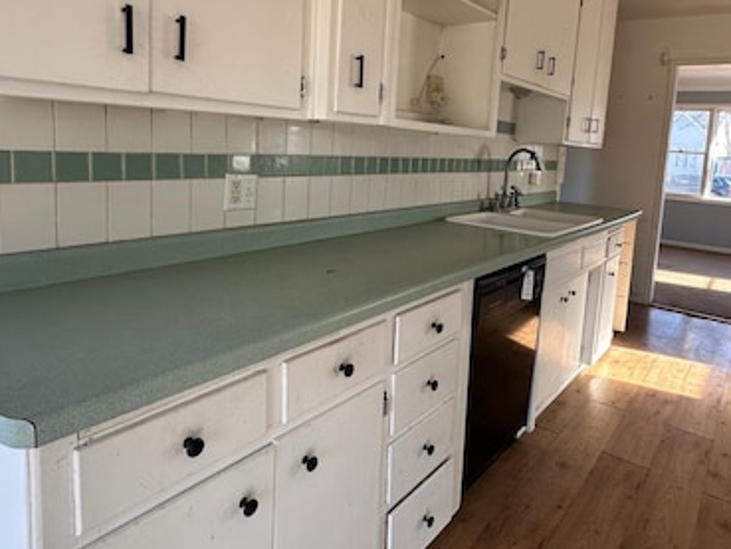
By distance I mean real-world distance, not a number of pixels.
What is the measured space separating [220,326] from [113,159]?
1.87 feet

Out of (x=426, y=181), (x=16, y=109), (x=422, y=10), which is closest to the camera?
(x=16, y=109)

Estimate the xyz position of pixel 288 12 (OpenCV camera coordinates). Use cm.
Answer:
(-19, -68, 131)

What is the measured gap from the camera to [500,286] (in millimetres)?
1779

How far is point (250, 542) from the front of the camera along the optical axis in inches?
42.5

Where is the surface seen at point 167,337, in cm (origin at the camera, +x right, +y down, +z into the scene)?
(-33, 10, 96)

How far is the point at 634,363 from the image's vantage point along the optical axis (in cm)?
323

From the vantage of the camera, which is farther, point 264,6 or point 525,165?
point 525,165

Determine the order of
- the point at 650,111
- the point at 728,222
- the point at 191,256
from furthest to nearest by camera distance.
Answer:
the point at 728,222 → the point at 650,111 → the point at 191,256

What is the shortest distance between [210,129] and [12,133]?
18.3 inches

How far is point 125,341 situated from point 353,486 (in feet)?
2.17

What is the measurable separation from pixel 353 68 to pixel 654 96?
3571 mm

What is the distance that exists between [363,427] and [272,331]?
17.1 inches

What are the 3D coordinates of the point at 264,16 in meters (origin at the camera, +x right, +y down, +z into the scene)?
(-0.24, -0.64, 1.25)

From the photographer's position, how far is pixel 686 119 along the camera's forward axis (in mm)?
6737

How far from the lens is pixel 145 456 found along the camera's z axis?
2.83 ft

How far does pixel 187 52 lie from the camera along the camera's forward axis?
3.67 ft

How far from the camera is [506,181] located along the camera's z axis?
2971 millimetres

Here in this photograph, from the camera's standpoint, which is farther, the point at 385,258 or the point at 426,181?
the point at 426,181

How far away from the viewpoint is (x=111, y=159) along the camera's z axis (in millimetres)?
1293

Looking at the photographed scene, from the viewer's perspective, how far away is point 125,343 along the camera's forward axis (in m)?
0.93

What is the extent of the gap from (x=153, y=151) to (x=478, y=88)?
53.7 inches
